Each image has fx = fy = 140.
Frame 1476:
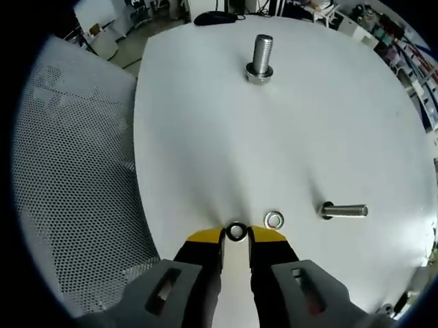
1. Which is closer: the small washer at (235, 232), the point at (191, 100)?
the small washer at (235, 232)
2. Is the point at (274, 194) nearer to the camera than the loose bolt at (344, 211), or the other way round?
the loose bolt at (344, 211)
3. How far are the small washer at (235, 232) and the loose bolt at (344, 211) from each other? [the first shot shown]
96 mm
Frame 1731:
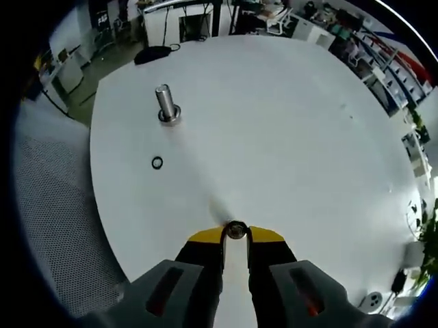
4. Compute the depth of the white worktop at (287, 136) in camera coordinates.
221 mm
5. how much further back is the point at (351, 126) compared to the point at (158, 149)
80 mm
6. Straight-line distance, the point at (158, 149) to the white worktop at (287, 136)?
201 mm
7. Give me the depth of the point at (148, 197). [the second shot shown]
163 mm
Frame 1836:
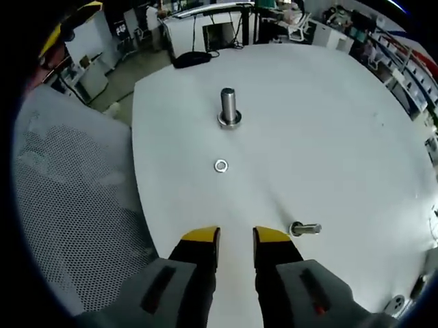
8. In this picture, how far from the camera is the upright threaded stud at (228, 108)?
188 mm
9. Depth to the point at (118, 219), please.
151 mm
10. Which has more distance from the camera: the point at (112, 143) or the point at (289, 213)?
the point at (112, 143)
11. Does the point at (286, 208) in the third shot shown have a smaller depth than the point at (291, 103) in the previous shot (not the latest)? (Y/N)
Y
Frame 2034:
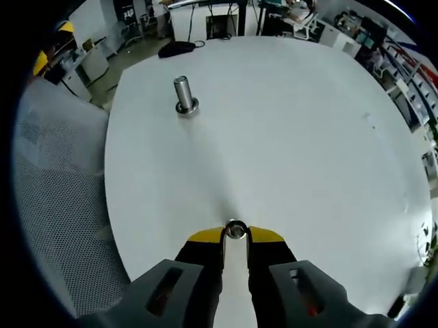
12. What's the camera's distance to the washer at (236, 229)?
119 mm
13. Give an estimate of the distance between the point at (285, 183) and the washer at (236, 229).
92 mm
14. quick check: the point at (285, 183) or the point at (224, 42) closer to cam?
the point at (285, 183)
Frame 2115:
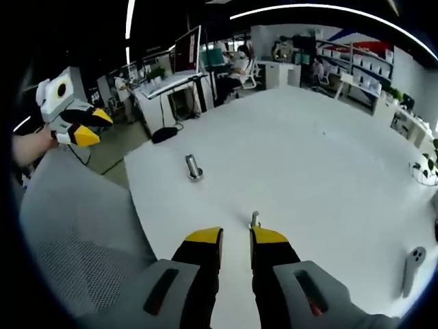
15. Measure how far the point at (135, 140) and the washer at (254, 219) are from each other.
2741 mm
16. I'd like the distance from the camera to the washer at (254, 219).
205 mm
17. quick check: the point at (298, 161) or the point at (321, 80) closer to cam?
the point at (298, 161)
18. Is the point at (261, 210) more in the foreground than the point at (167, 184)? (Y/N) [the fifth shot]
Y
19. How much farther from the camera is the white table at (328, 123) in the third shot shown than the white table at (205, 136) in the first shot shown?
78 mm
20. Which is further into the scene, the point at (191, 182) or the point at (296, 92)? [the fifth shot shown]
the point at (296, 92)
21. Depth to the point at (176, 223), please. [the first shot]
123 mm
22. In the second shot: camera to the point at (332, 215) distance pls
181 mm
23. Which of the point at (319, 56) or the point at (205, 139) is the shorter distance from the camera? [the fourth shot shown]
the point at (205, 139)
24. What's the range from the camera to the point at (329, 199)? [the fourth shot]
166 mm
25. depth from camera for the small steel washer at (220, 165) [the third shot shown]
196 mm
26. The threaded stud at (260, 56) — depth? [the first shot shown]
126 mm
